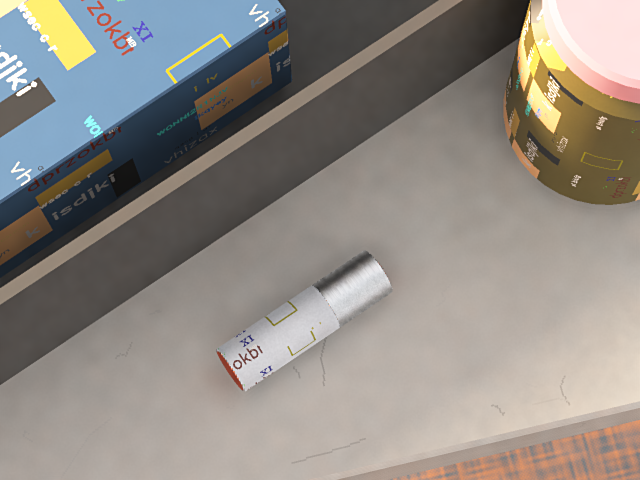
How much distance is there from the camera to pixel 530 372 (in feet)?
2.034

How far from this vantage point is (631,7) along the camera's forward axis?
546 mm

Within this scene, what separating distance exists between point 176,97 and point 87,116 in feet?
0.104

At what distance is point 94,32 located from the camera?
584 millimetres

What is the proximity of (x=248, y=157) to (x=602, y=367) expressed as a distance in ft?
0.499

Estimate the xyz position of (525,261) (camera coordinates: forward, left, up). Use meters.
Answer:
(0.633, -0.076, -0.008)

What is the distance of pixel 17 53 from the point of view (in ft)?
1.912

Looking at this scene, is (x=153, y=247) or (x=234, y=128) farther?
(x=234, y=128)

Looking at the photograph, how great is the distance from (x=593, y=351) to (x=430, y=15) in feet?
0.453

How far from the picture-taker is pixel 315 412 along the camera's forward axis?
2.016ft

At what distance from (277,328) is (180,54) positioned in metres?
0.102

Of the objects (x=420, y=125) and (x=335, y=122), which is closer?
(x=335, y=122)

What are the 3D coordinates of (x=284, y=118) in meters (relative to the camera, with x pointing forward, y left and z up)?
(0.570, 0.012, 0.040)

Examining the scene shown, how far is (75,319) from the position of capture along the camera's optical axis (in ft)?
1.995

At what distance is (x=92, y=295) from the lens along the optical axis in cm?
59.8

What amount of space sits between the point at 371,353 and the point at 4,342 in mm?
132

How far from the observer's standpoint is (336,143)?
0.628 m

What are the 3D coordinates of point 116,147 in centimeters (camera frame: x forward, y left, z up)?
(59.0, 7.0, 3.2)

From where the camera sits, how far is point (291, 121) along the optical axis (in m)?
0.577

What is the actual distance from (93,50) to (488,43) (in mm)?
152
